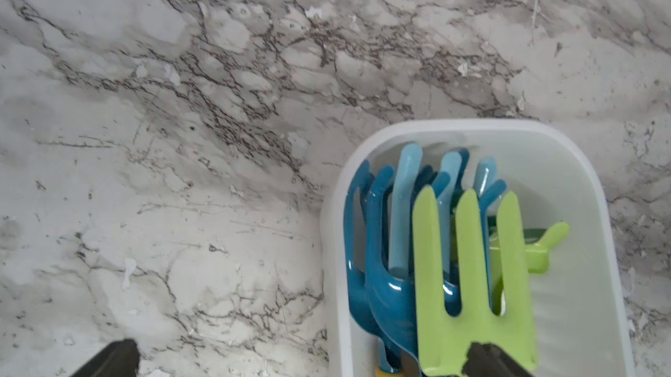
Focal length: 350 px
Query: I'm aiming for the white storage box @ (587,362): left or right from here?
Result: right
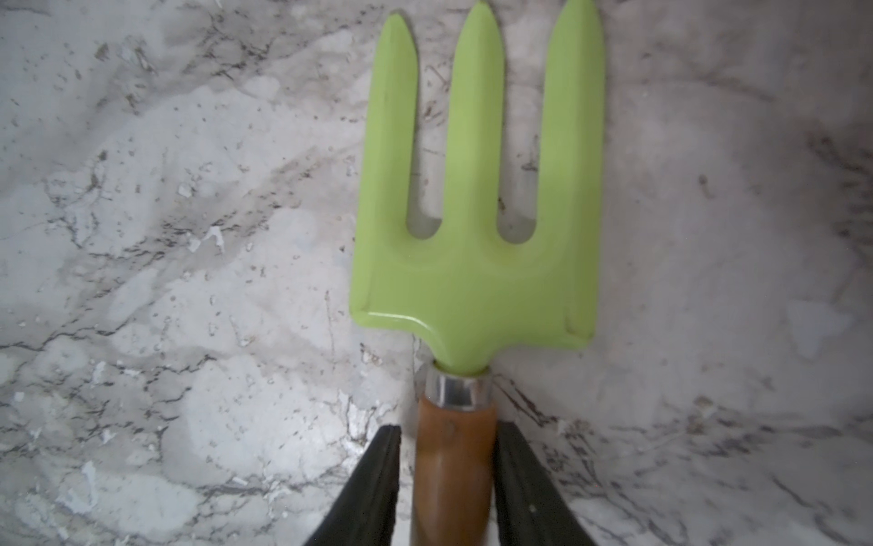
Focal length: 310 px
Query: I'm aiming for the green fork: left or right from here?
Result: right
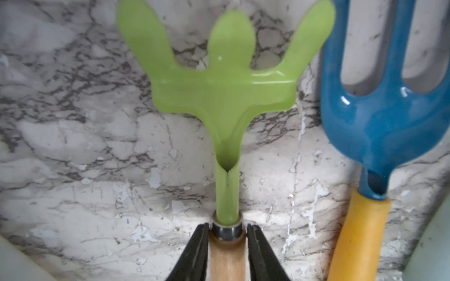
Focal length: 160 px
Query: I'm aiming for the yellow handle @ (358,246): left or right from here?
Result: right
